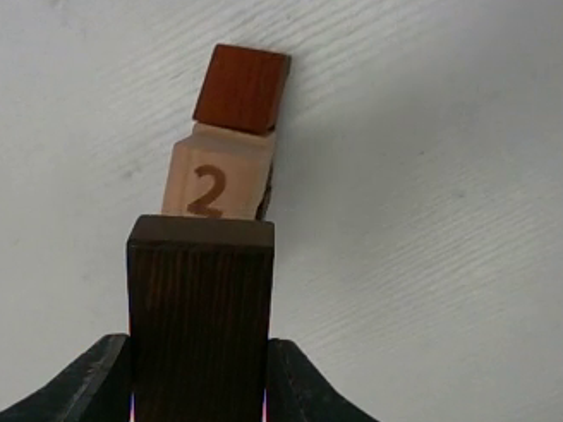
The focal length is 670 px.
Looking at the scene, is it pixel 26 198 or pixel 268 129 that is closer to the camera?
pixel 268 129

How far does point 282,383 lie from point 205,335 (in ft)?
0.103

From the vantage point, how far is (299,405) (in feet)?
0.328

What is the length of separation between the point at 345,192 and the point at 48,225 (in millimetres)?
151

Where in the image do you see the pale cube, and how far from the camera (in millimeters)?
(208, 180), 231 millimeters

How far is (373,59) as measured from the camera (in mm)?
305

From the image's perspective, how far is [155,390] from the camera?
0.478 feet

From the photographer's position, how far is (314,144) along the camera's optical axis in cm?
31.5

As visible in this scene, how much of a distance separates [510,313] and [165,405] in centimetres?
22.0

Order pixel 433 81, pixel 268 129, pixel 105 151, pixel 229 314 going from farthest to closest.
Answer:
1. pixel 105 151
2. pixel 433 81
3. pixel 268 129
4. pixel 229 314

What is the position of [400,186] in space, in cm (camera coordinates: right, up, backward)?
(5.4, 1.1, -31.5)

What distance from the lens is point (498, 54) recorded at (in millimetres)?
299

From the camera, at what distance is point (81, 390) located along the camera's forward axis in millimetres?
105

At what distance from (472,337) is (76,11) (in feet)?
0.794

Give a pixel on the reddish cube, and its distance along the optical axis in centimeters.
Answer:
[244, 88], 26.8 centimeters

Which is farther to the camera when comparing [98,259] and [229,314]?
[98,259]

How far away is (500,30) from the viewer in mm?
298

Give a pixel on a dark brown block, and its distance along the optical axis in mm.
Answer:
(199, 343), 142 mm

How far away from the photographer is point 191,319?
5.49 inches

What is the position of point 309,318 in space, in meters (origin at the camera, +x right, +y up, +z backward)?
(0.014, -0.054, -0.332)
